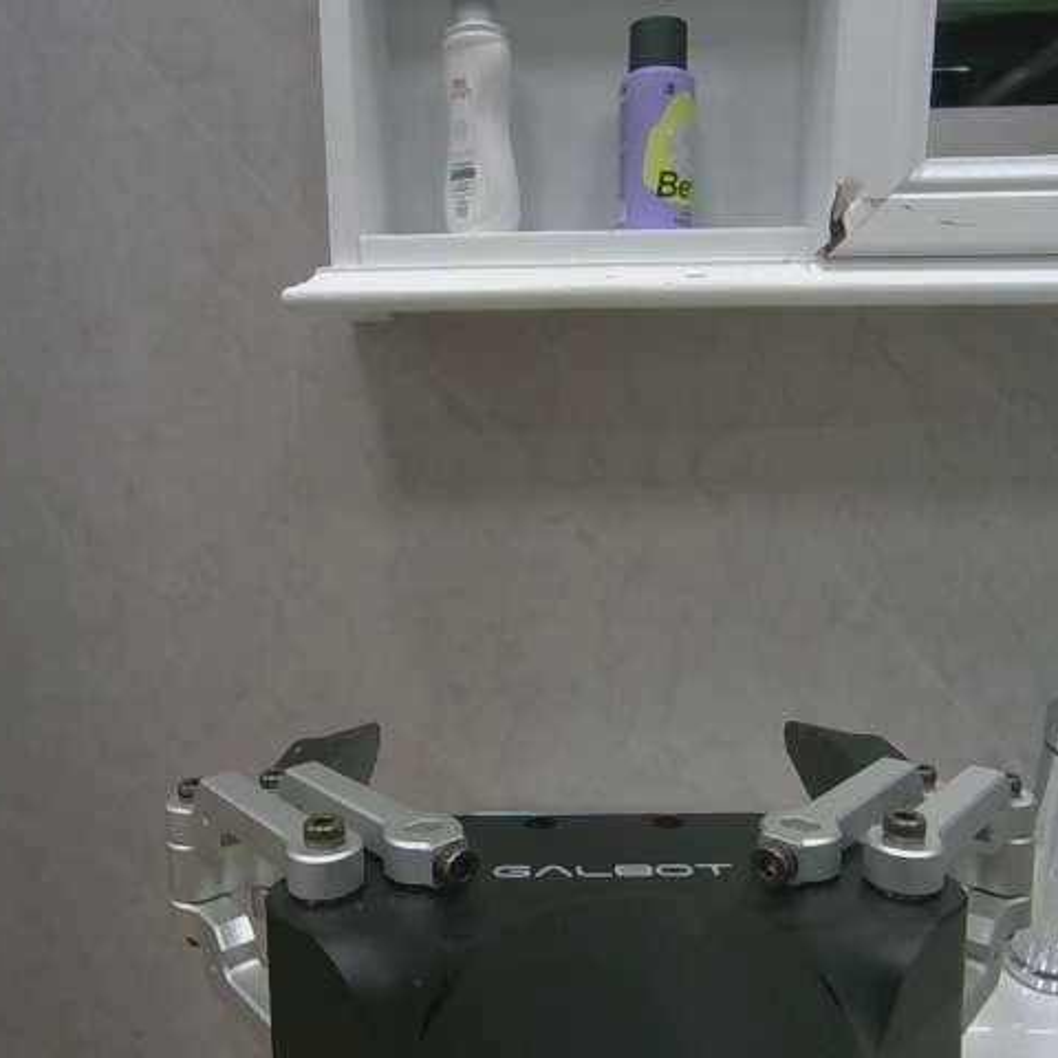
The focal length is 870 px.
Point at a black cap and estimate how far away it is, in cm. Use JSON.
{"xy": [655, 38], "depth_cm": 49.3}
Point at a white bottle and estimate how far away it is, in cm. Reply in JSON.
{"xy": [483, 192], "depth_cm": 51.0}
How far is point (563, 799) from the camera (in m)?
0.666
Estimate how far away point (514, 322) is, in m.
0.597
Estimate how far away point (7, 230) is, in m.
0.619
